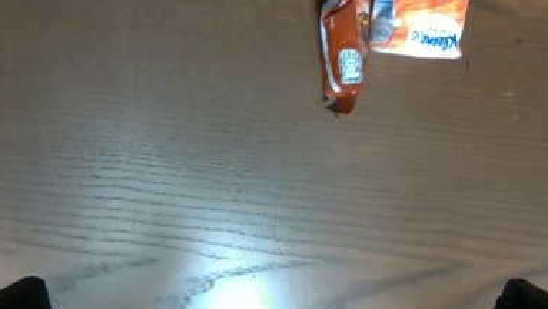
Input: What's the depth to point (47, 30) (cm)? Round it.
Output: about 27cm
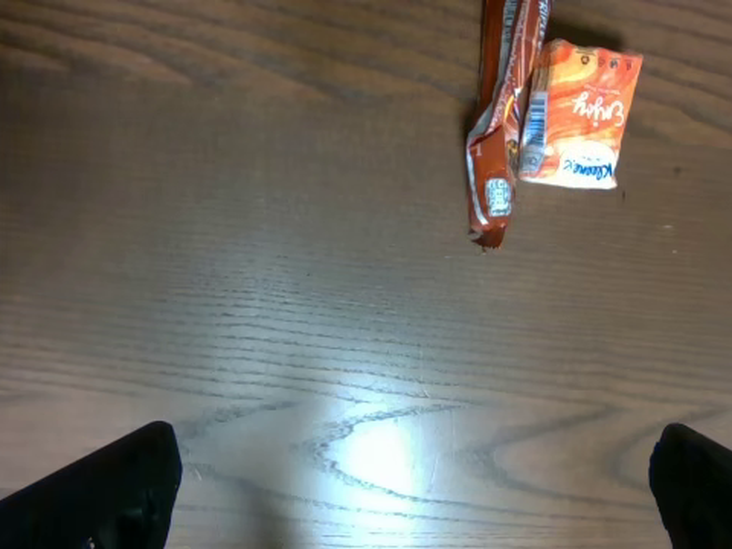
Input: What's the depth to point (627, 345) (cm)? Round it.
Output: about 32cm
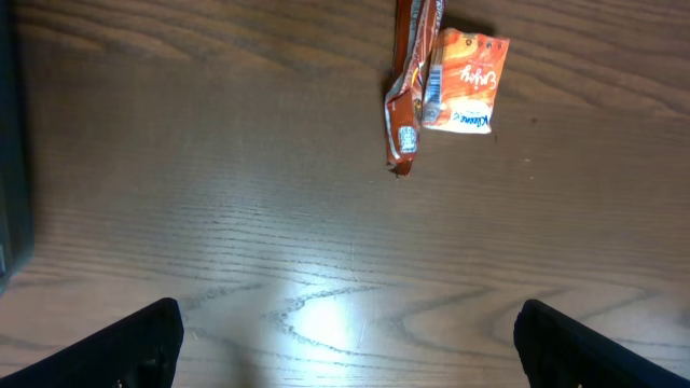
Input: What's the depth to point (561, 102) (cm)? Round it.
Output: about 31cm
